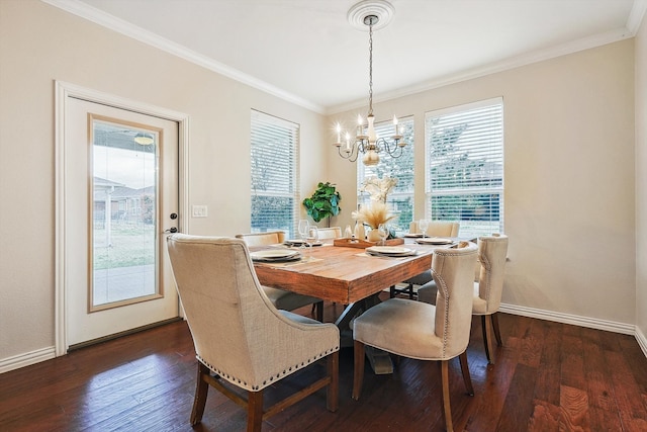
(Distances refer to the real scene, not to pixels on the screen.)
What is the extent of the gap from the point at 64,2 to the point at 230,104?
155 cm

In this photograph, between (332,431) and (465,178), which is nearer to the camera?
(332,431)

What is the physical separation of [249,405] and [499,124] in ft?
11.8

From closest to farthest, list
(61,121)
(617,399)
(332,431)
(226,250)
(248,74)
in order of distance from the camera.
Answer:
(226,250)
(332,431)
(617,399)
(61,121)
(248,74)

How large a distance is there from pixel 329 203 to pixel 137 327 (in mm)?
2667

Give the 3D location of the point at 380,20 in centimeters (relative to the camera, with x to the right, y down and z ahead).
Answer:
(47, -161, 258)

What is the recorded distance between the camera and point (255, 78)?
373cm

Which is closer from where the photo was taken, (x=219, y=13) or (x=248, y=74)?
(x=219, y=13)

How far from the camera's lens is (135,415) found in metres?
1.64

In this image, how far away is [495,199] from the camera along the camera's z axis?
137 inches

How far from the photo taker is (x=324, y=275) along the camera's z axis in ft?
4.28

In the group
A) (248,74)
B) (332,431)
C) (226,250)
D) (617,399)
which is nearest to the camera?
(226,250)

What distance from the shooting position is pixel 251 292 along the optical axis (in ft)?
3.80

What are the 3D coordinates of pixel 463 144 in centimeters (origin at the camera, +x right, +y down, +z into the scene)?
(165, -84, 368)

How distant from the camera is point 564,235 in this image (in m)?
3.05

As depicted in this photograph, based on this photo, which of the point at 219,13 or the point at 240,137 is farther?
the point at 240,137

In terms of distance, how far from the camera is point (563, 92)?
10.0 feet

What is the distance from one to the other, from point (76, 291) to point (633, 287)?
15.4 feet

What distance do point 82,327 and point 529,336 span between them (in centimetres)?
372

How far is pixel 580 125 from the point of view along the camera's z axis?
2961 mm

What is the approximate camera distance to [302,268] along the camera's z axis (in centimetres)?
146

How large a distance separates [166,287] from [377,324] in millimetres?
2264

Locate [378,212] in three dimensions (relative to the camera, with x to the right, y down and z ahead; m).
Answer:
(0.39, -0.02, 2.23)
